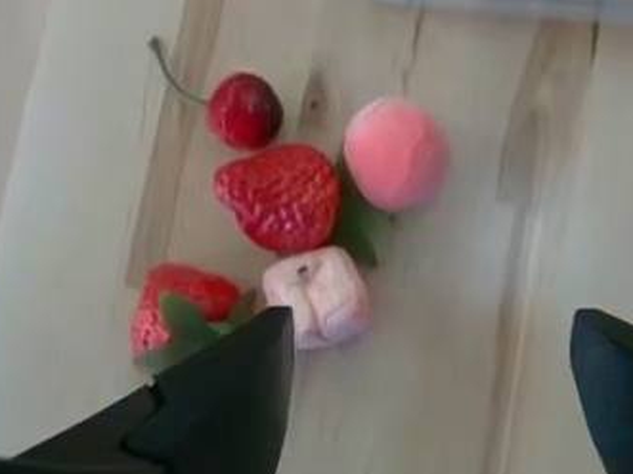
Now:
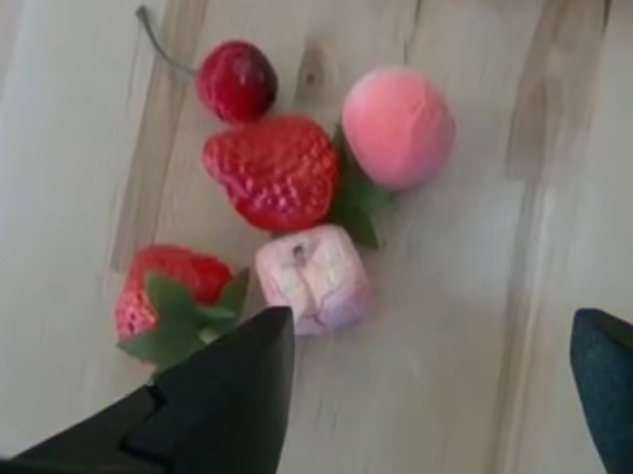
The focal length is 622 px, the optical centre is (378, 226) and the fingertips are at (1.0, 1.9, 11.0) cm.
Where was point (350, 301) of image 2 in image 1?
[352, 319]
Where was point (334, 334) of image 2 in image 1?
[336, 348]
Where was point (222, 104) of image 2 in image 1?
[232, 133]
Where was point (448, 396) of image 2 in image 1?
[443, 404]
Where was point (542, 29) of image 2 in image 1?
[533, 60]
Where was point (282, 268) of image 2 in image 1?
[287, 287]
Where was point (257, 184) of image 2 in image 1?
[264, 209]
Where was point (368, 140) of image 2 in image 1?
[368, 168]
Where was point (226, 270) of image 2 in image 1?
[235, 289]
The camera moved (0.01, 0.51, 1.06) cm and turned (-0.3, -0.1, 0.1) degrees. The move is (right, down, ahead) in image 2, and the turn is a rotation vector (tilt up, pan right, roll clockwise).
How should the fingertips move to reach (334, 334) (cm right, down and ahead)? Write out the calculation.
In image 1: (336, 348)
Lens distortion: small
Without the rotation = (336, 348) rotated by (0.3, 0.1, -0.1) degrees = (337, 345)
Parallax in y = 345 − 334 = 11 px
Pixels from centre = 345 − 226 = 119 px
Depth = (focal length × move down − pixels from centre × move ahead) / parallax = (622 × 0.51 − 119 × 1.06) / 11 = (317.22 − 126.14) / 11 = 191.08 / 11 = 17.4 cm
Right of the camera = (x − centre x) × depth / focal length = (334 − 378) × 17.4 / 622 = -1.2 cm
Down from the camera = (y − centre y) × depth / focal length = (334 − 226) × 17.4 / 622 = 3.0 cm
Offset = (right, down, depth) − fingertips = (-1.2, 3.0, 17.4) − (1.0, 1.9, 11.0) = (-2.2, 1.1, 6.4) cm
Between the fingers? no
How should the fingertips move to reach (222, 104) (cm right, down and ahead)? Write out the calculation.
In image 1: (232, 133)
Lens distortion: small
Without the rotation = (232, 133) rotated by (0.3, 0.1, -0.1) degrees = (233, 130)
Parallax in y = 130 − 104 = 26 px
Pixels from centre = 130 − 226 = -96 px
Depth = (focal length × move down − pixels from centre × move ahead) / parallax = (622 × 0.51 − (-96) × 1.06) / 26 = (317.22 − (-101.76)) / 26 = 418.98 / 26 = 16.1 cm
Right of the camera = (x − centre x) × depth / focal length = (222 − 378) × 16.1 / 622 = -4.0 cm
Down from the camera = (y − centre y) × depth / focal length = (104 − 226) × 16.1 / 622 = -3.2 cm
Offset = (right, down, depth) − fingertips = (-4.0, -3.2, 16.1) − (1.0, 1.9, 11.0) = (-5.0, -5.1, 5.1) cm
Between the fingers? no
